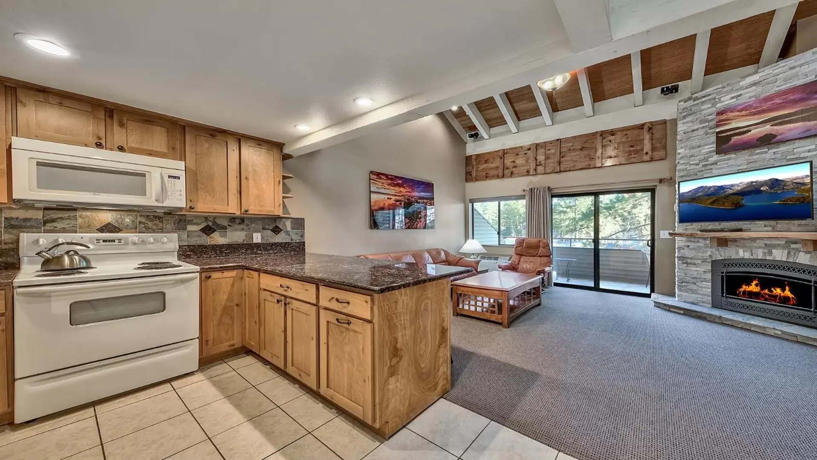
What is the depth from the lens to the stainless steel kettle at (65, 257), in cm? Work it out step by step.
Edges: (36, 252), (90, 248)
Real span parallel to the image plane ≈ 38.6 cm
Span in the image = sqrt((90 - 36)^2 + (252 - 248)^2) = 54 px
Focal length ≈ 300 px
Depth = focal length * real span / span in the image = 300 * 38.6 / 54 = 214.4 cm
